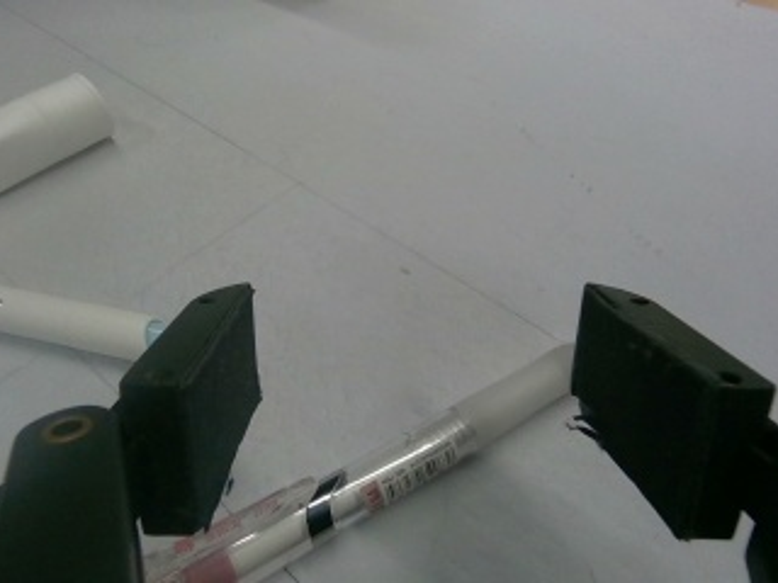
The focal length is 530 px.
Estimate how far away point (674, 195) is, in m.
0.20
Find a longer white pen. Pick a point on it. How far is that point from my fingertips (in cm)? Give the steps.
Where the fingertips would meet: pixel (410, 321), depth ≈ 11.2 cm
Longer white pen: pixel (79, 324), depth ≈ 13.8 cm
Ahead = object depth - fingertip depth = 13.8 - 11.2 = 2.6 cm
Right of the fingertips ≈ -8.5 cm
Down from the fingertips ≈ 0.2 cm
Total distance = sqrt(ahead^2 + right^2 + down^2) = sqrt(2.6^2 + (-8.5)^2 + 0.2^2) = 8.9 cm
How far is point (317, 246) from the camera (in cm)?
17.4
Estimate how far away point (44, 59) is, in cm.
24.7
